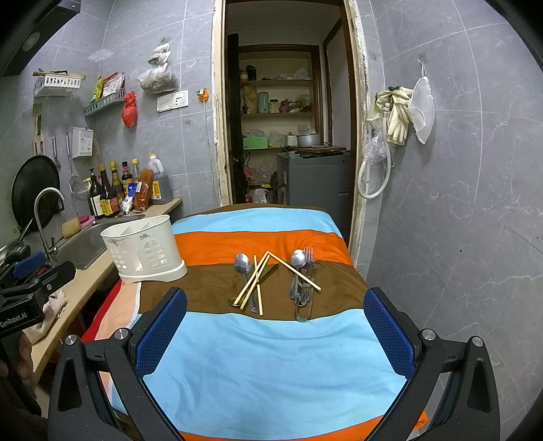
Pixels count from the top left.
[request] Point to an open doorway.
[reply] x=285, y=135
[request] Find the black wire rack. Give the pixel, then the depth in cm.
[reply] no black wire rack in this image
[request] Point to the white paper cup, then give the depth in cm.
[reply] not in the image
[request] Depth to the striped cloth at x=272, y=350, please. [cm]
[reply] roughly 24.2 centimetres
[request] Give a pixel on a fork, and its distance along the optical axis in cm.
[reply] x=309, y=264, 43.4 centimetres
